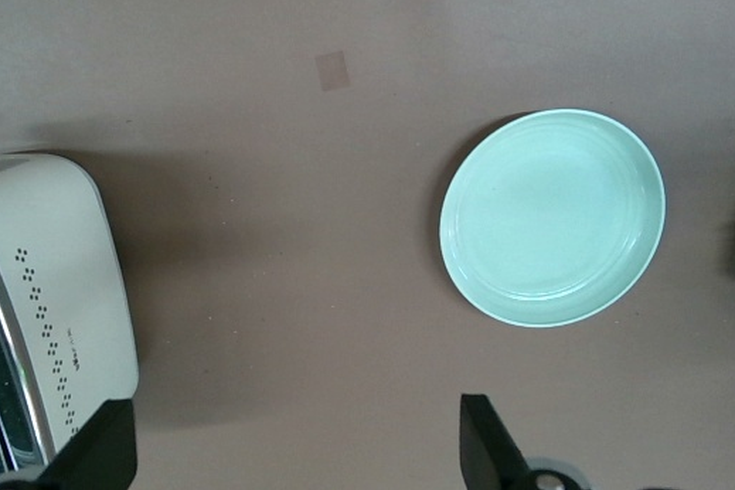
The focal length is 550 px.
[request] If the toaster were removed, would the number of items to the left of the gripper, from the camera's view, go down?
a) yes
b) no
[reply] a) yes
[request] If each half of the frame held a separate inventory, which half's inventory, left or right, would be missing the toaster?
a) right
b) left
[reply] a) right
